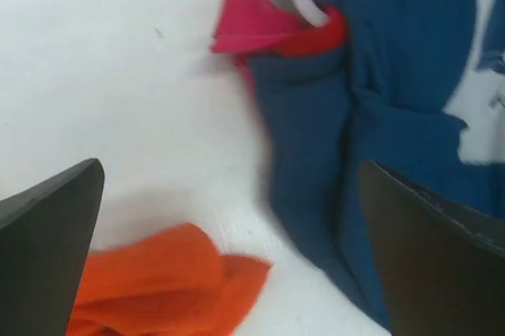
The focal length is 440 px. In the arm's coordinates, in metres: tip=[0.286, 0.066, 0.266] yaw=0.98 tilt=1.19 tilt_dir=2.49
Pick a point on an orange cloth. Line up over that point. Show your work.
Orange cloth: at (162, 300)
Where the gripper would land: (191, 219)
Offset right in the picture ≈ -0.023 m
Offset up in the picture ≈ -0.062 m
Picture right, in the arm's axes = (cos(yaw), sin(yaw)) = (cos(0.98), sin(0.98)) = (0.557, 0.830)
Picture up, in the arm's axes = (-sin(yaw), cos(yaw)) = (-0.830, 0.557)
Move = offset right × picture right + offset up × picture up = -0.023 × (0.557, 0.830) + (-0.062) × (-0.830, 0.557) = (0.039, -0.054) m
Target = tip + move = (0.286, 0.066) + (0.039, -0.054) = (0.325, 0.012) m
Length of the move = √(0.039² + (-0.054)²) = 0.067 m
Lined up before moving (within 0.02 m)? 0.067 ≥ 0.02, so no
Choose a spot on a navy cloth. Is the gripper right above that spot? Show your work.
Navy cloth: at (441, 9)
Where the gripper would land: (191, 219)
Offset right in the picture ≈ 0.178 m
Offset up in the picture ≈ 0.147 m
Picture right, in the arm's axes = (cos(yaw), sin(yaw)) = (cos(0.98), sin(0.98)) = (0.557, 0.830)
Picture up, in the arm's axes = (-sin(yaw), cos(yaw)) = (-0.830, 0.557)
Move = offset right × picture right + offset up × picture up = 0.178 × (0.557, 0.830) + 0.147 × (-0.830, 0.557) = (-0.023, 0.230) m
Target = tip + move = (0.286, 0.066) + (-0.023, 0.230) = (0.263, 0.296) m
Length of the move = √((-0.023)² + 0.230²) = 0.231 m
Lined up (within 0.02 m)? 0.231 ≥ 0.02, so no
